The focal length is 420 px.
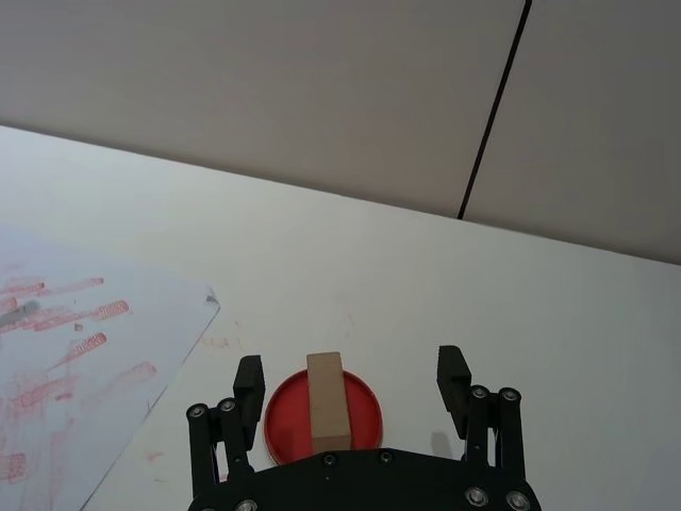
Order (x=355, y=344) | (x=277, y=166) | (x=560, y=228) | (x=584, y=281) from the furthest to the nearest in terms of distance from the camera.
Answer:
(x=277, y=166) > (x=560, y=228) > (x=584, y=281) > (x=355, y=344)

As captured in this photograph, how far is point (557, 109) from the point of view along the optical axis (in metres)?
0.293

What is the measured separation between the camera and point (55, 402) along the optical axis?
24.0 centimetres

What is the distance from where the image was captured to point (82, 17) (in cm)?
37.0

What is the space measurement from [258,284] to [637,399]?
0.837ft

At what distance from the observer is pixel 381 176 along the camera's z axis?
1.225 feet

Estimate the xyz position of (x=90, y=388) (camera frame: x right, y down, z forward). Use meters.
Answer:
(-0.148, 0.078, 0.246)

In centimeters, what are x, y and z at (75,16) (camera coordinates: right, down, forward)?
(-23.9, -21.5, 37.3)

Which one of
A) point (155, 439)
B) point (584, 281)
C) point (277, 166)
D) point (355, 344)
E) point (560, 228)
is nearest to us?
point (155, 439)

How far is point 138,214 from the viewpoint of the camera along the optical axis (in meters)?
0.342

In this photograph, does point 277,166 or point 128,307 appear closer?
point 128,307

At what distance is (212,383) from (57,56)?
37.2cm

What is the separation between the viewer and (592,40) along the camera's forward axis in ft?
0.859

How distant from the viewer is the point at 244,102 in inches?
14.65

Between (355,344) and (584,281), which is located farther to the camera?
(584,281)

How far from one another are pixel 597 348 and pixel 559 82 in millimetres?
181

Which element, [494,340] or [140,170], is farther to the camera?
[140,170]

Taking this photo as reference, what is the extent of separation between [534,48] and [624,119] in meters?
0.079

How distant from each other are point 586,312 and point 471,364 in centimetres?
10.0

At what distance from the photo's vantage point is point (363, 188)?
15.25 inches

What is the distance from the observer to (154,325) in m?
0.276

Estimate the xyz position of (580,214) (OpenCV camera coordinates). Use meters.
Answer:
(0.193, -0.033, 0.336)

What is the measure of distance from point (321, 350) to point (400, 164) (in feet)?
0.585
